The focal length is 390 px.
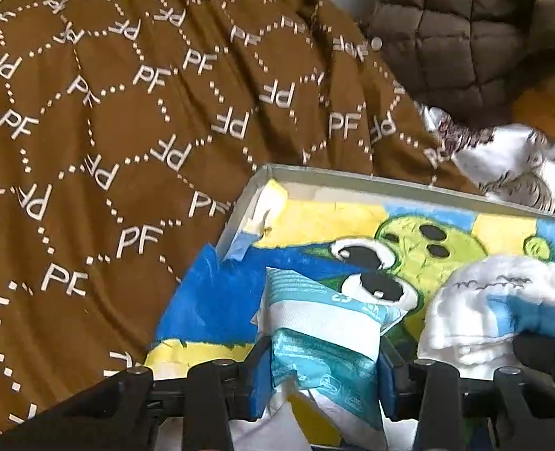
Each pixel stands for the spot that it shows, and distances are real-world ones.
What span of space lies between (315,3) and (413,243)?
1.153 feet

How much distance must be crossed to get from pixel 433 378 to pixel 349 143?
0.336 m

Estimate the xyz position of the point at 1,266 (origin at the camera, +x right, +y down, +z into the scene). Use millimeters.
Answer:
(-165, 20, 190)

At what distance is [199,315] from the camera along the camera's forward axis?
20.0cm

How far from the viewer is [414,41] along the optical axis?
57.8 centimetres

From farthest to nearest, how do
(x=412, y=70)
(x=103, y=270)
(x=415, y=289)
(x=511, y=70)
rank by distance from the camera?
(x=412, y=70) → (x=511, y=70) → (x=415, y=289) → (x=103, y=270)

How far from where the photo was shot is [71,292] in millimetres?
215

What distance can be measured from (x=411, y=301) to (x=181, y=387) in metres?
0.215

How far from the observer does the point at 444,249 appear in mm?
316

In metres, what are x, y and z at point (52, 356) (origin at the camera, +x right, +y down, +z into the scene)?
(-0.121, 0.066, 0.175)

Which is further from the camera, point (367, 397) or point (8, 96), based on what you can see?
point (8, 96)

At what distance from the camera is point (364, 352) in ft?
0.396

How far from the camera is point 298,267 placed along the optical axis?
11.31 inches

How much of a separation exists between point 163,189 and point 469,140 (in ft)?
1.397

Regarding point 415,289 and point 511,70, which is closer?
point 415,289

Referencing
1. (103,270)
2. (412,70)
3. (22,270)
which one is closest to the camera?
(22,270)

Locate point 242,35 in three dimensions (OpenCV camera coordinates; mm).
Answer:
(-41, -202, 384)

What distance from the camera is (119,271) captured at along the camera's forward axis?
9.58 inches

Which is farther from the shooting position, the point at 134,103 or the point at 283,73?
the point at 283,73

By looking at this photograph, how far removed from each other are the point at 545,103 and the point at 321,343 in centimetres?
58.7

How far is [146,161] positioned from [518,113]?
21.80 inches

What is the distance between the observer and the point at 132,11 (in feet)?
1.198

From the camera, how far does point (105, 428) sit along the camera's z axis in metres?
0.064
